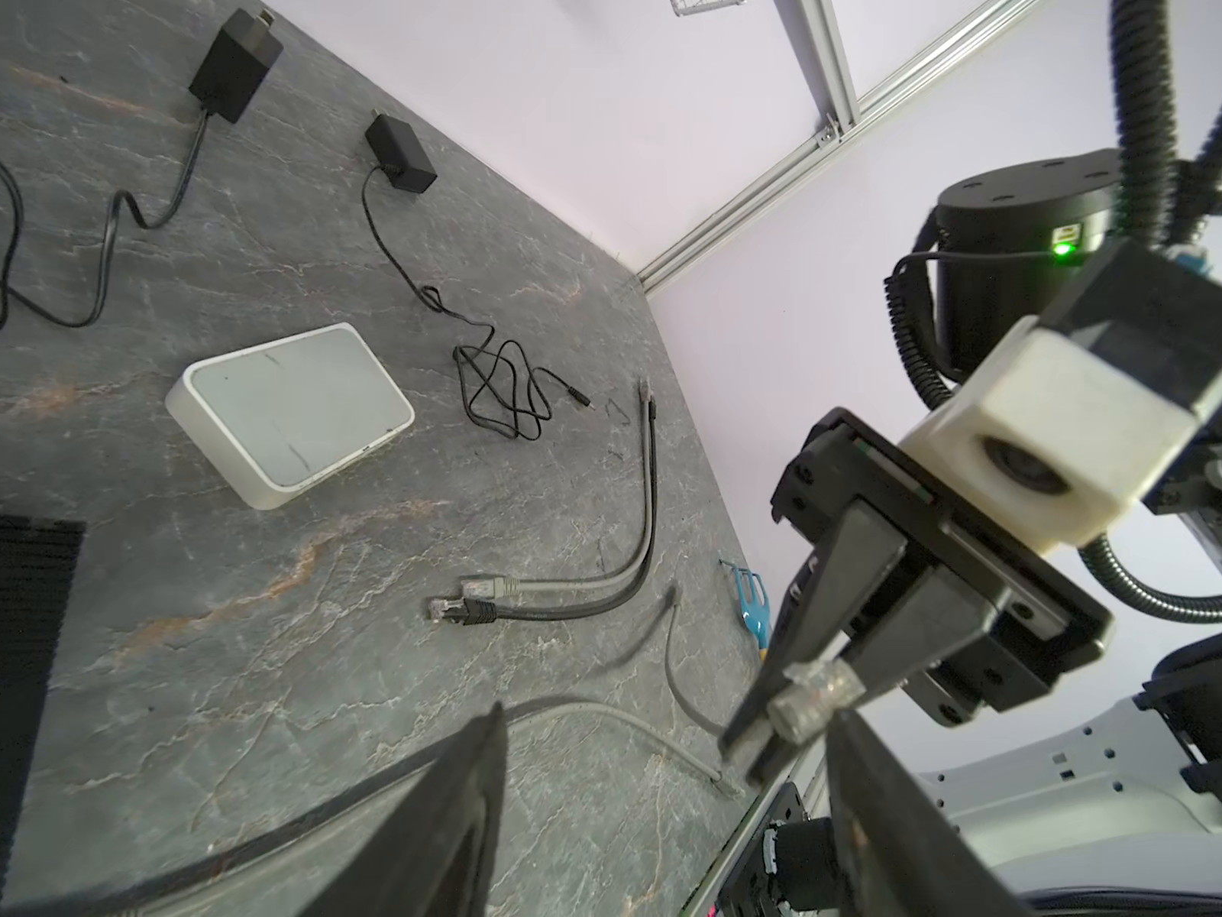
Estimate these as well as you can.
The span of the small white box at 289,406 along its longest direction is 103 mm.
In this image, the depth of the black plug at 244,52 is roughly 311 mm.
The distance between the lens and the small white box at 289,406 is 268 mm.
